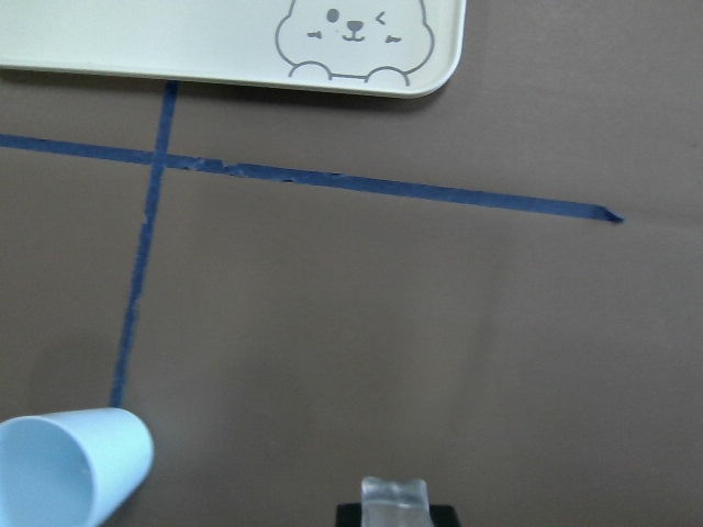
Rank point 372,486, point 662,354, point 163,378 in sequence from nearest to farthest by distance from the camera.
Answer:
point 372,486
point 662,354
point 163,378

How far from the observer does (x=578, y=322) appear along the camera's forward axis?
32.6 cm

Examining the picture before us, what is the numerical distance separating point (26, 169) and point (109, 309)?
0.413 feet

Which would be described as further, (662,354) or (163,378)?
(163,378)

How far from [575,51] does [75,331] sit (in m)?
0.40

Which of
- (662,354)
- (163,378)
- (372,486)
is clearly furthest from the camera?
(163,378)

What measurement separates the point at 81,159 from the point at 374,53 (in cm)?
22.7

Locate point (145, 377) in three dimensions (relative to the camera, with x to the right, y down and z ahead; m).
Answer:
(-0.144, 0.080, 0.353)

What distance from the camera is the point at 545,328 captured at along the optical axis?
32.8 centimetres

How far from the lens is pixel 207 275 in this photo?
1.168 feet

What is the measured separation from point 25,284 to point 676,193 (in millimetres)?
454

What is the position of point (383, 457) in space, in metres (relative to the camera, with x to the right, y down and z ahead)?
(0.020, 0.127, 0.331)

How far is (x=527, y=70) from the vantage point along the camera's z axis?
0.35m

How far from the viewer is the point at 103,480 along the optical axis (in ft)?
0.90

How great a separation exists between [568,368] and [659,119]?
174 millimetres

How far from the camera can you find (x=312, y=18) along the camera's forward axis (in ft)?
1.20

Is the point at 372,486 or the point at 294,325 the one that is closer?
the point at 372,486

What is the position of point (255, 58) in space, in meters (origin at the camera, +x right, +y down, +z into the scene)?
(-0.070, -0.146, 0.366)

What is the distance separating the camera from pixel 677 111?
1.090 ft

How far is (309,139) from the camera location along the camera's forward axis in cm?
35.7

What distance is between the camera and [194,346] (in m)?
0.35

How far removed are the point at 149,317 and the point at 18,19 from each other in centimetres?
25.9
